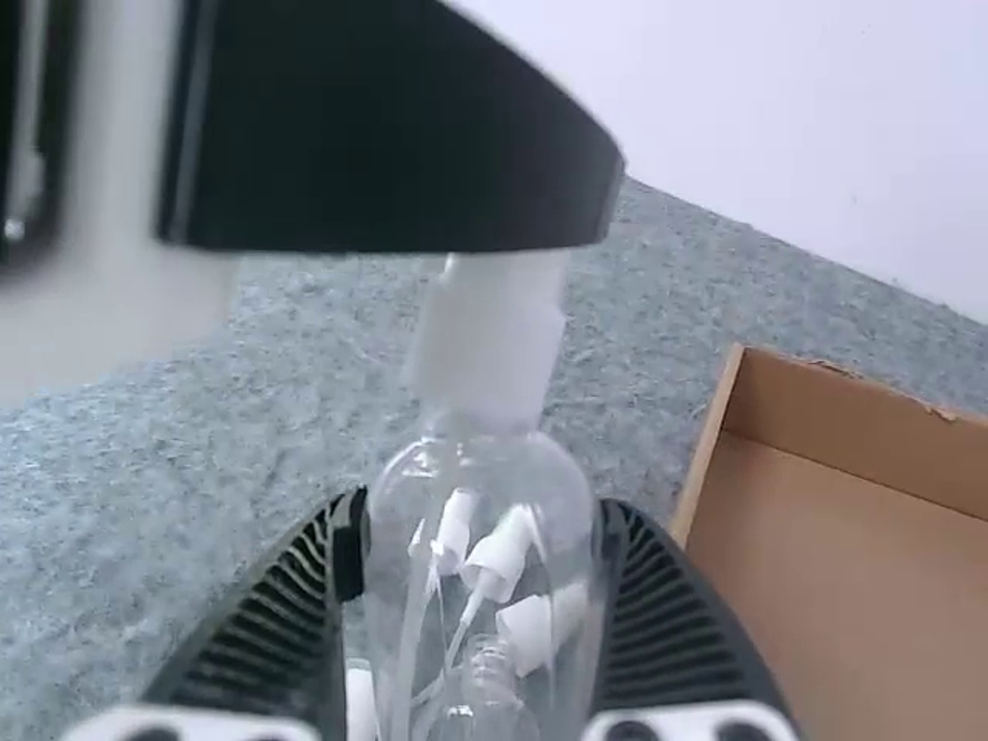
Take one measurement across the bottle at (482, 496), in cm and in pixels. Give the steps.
Real size ≈ 3.9 cm
Edge pixels: (367, 500), (590, 493)
Size in the image = sqrt((590 - 367)^2 + (500 - 493)^2) = 223 px
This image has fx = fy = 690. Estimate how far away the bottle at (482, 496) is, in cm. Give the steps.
Depth = focal length * real size / size in the image = 690 * 3.9 / 223 = 12.1 cm
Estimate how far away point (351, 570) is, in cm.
11.6
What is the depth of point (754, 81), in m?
0.51
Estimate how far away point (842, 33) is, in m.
0.45
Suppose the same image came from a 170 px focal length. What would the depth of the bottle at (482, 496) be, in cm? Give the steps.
Depth = focal length * real size / size in the image = 170 * 3.9 / 223 = 3.0 cm
